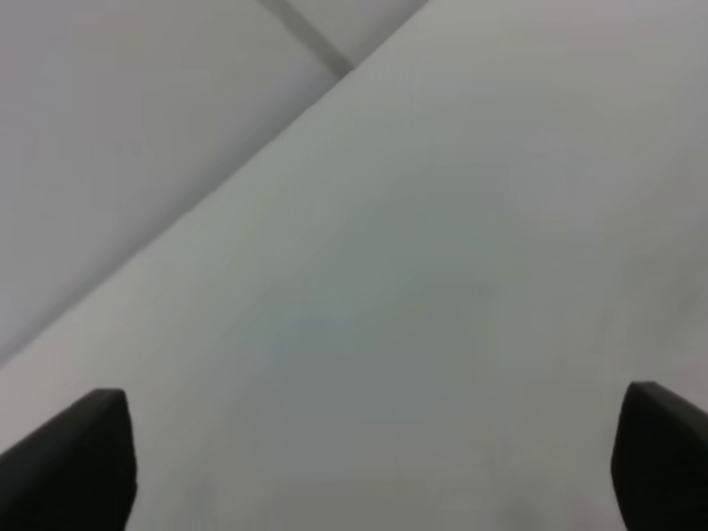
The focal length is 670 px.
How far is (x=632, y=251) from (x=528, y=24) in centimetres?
13.8

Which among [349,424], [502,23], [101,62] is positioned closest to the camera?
[349,424]

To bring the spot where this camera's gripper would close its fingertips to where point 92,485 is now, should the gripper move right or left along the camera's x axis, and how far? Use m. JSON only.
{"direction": "left", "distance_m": 0.045}

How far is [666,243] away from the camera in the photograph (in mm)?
199

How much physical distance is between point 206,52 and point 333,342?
0.250 meters

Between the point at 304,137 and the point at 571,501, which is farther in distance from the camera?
the point at 304,137

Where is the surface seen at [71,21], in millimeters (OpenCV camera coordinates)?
(-170, -146, 399)

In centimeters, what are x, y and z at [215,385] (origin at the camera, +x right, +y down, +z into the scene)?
(-6.5, 5.2, 30.4)

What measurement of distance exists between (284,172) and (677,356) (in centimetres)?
23.8

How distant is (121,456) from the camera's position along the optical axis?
4.60 inches

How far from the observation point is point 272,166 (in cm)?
37.9

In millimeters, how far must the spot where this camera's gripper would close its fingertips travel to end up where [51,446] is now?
55

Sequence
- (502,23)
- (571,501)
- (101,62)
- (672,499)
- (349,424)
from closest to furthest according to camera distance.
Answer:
(672,499), (571,501), (349,424), (502,23), (101,62)

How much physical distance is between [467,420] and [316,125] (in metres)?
0.215

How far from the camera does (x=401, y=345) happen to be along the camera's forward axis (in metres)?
0.240

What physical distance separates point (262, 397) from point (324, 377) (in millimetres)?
34

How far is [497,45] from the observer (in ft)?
0.990

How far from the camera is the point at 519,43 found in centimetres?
29.3

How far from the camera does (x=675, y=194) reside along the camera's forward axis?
206mm

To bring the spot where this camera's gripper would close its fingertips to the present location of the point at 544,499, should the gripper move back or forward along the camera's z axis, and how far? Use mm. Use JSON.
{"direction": "forward", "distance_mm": 54}

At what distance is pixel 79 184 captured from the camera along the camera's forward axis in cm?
45.2

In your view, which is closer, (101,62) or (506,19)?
(506,19)

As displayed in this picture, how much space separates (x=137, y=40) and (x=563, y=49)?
0.266 meters

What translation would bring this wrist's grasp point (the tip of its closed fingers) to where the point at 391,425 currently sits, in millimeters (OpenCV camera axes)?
(7, 21, 99)

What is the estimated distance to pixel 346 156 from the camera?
33.3 centimetres

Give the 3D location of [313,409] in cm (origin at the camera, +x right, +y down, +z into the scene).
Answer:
(-1.7, 5.2, 25.1)
